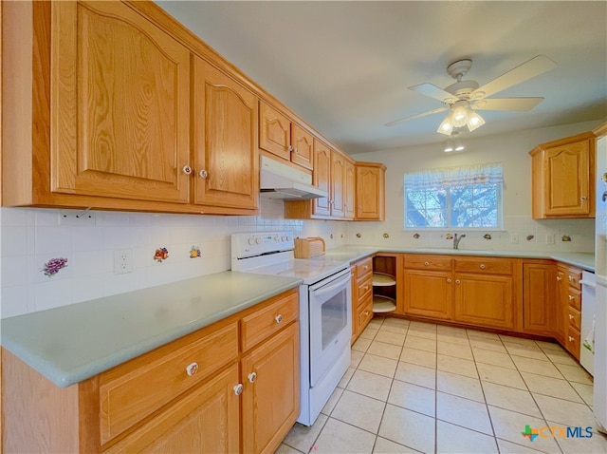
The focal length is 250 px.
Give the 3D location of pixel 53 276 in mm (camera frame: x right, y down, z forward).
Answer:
(-966, 193, 981)

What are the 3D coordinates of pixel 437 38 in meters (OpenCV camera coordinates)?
(0.79, -1.10, 1.49)

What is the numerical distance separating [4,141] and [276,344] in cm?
128

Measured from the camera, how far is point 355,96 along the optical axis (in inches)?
85.5

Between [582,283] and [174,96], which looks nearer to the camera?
[174,96]

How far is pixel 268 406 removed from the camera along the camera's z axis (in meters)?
1.22

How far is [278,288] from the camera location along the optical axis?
1281mm

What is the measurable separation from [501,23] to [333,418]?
8.13 ft

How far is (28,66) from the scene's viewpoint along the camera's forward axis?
2.39 ft

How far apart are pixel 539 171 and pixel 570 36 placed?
176 cm

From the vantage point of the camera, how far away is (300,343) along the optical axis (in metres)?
1.48

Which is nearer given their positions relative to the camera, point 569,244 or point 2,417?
point 2,417

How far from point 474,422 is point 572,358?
4.80ft

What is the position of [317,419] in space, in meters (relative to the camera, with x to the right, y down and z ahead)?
(0.09, 1.20, 1.59)

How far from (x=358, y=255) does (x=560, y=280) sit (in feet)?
6.08

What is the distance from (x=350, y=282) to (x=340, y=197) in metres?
1.10

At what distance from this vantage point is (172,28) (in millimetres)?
1065

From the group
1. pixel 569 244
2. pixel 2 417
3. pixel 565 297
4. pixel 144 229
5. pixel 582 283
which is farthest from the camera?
pixel 569 244

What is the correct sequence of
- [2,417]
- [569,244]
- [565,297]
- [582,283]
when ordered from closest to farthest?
[2,417]
[582,283]
[565,297]
[569,244]

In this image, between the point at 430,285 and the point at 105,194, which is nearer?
the point at 105,194

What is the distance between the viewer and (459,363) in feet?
7.15

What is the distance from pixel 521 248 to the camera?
304 cm

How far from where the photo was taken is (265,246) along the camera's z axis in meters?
1.97
